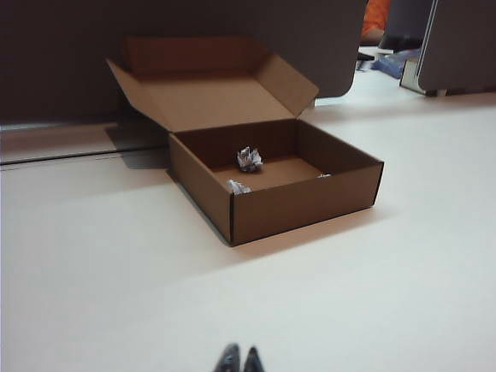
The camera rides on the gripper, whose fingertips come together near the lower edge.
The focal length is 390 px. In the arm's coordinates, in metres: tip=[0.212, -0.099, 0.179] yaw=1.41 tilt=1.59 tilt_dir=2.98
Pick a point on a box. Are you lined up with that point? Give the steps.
Box: at (282, 191)
Spot straight below the gripper: below the image
Error right in the image ≈ 0.012 m
Error up in the image ≈ 0.300 m
Image right, in the arm's axes = (cos(yaw), sin(yaw)) = (cos(1.41), sin(1.41)) = (0.160, 0.987)
Image up, in the arm's axes = (-sin(yaw), cos(yaw)) = (-0.987, 0.160)
Move = error right × image right + error up × image up = 0.012 × (0.160, 0.987) + 0.300 × (-0.987, 0.160) = (-0.294, 0.060) m
Target = tip + move = (0.212, -0.099) + (-0.294, 0.060) = (-0.082, -0.039) m
Distance to move = √((-0.294)² + 0.060²) = 0.300 m
Lined up (within 0.02 m)? 0.300 ≥ 0.02, so no
